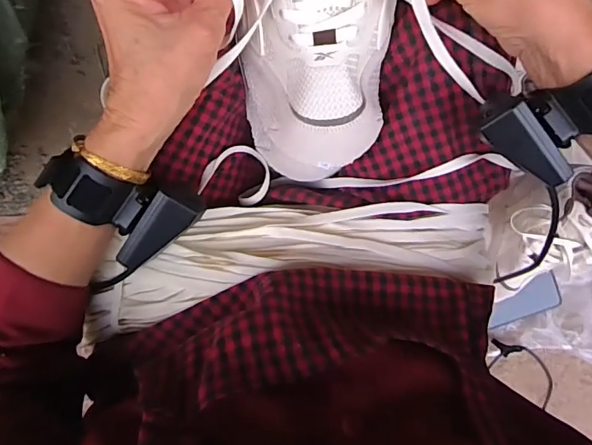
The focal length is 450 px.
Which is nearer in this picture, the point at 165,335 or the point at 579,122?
the point at 579,122

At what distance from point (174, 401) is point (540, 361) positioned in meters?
0.768

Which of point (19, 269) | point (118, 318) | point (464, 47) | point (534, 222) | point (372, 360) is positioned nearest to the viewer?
point (372, 360)

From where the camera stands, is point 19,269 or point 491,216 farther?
point 491,216

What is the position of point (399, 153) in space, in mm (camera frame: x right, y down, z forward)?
(81, -54, 355)

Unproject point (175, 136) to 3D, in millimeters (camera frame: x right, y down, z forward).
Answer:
(-91, -65, 341)

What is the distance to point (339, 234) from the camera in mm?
358

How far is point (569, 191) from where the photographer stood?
575 mm

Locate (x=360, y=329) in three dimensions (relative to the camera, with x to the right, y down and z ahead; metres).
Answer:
(0.041, 0.068, 0.288)

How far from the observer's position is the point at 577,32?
24.5 centimetres

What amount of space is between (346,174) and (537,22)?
174 mm

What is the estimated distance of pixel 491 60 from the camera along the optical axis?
1.076ft

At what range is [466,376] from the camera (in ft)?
0.896

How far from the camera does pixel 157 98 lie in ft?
0.874

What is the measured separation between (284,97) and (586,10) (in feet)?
0.614

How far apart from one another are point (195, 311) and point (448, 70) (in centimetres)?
24.8

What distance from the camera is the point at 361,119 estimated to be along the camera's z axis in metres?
0.321

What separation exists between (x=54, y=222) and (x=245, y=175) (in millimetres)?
161

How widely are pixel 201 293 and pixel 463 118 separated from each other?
0.237 metres

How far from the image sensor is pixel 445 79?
1.075 feet

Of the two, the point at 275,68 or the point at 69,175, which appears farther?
the point at 275,68

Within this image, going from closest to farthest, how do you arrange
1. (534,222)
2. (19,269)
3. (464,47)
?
(19,269) < (464,47) < (534,222)

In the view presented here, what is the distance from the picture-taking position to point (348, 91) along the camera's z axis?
0.312 meters
